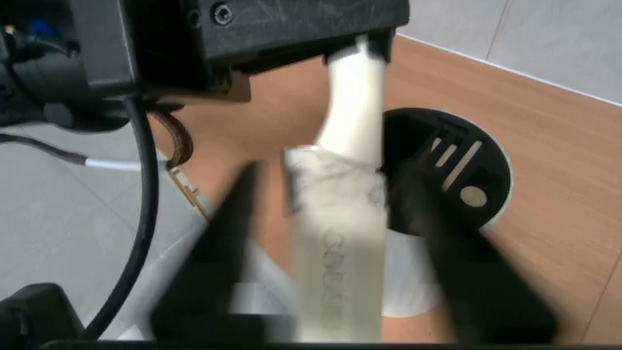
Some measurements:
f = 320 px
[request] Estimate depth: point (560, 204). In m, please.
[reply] 0.464 m.
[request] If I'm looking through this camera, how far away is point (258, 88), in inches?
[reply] 29.5 in.
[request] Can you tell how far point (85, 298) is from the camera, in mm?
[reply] 1251 mm.
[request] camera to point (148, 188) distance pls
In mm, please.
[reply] 152 mm.
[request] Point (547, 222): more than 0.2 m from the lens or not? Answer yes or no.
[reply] Yes.
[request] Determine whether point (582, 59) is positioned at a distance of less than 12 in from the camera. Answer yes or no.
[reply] No.
